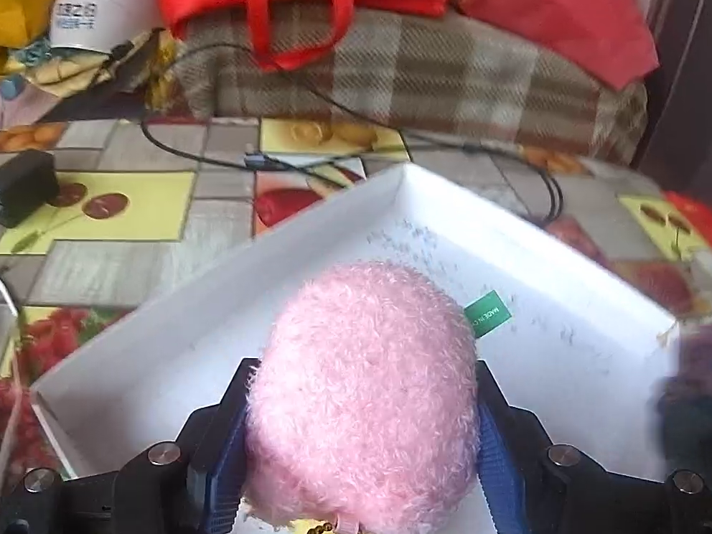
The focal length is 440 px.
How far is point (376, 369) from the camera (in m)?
0.083
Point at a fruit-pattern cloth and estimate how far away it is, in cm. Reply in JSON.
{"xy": [116, 206], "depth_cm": 31.0}
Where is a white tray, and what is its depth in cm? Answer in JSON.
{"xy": [547, 256], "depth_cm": 29.7}
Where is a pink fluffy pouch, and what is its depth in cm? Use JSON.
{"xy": [360, 414], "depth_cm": 7.8}
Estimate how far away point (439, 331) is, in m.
0.092
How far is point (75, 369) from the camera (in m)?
0.159
